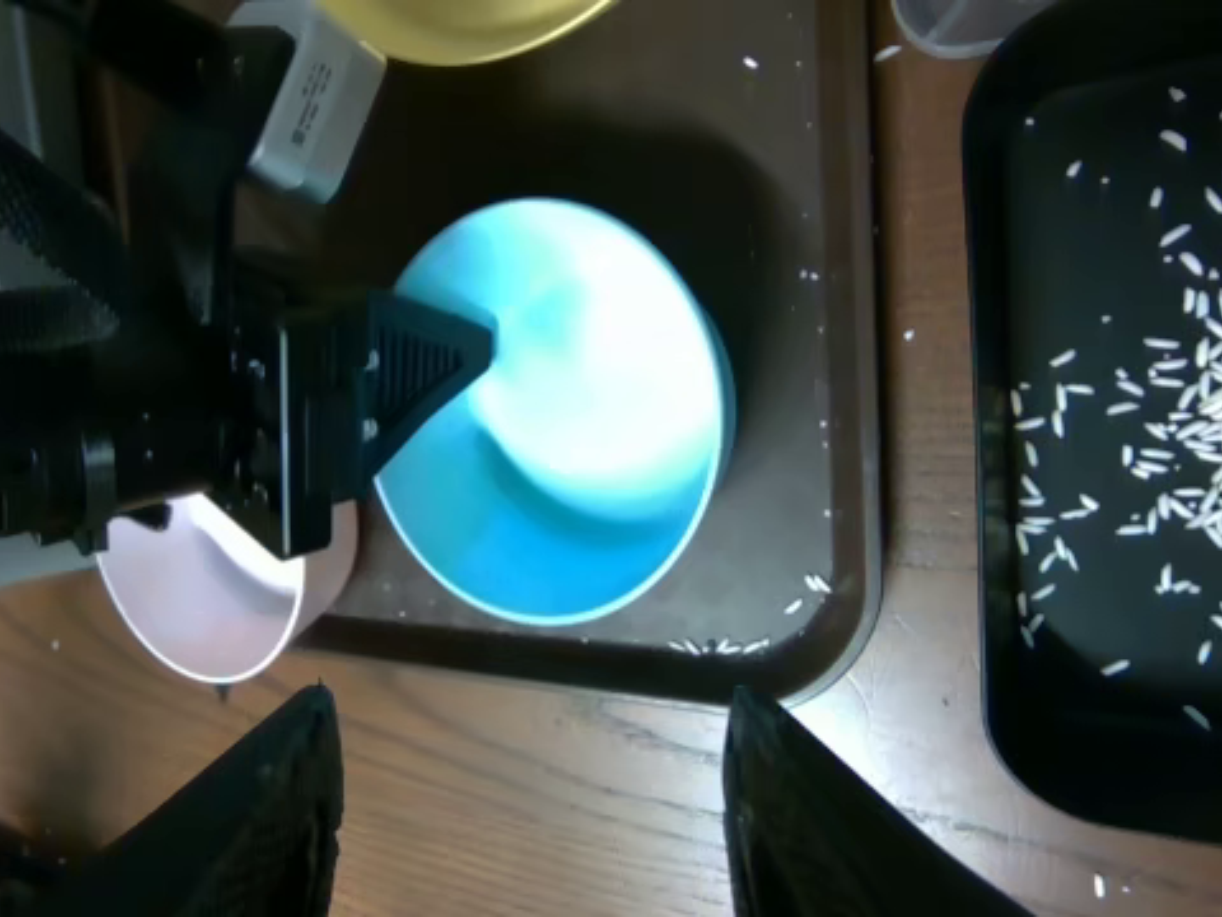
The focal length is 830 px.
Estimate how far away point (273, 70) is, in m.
0.189
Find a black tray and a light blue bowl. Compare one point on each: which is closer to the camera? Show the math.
Black tray: at (1098, 739), depth ≈ 21.9 cm
Light blue bowl: at (548, 485), depth ≈ 27.7 cm
Comparison: 21.9 < 27.7
Answer: black tray
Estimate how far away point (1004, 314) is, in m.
0.218
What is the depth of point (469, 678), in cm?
31.2
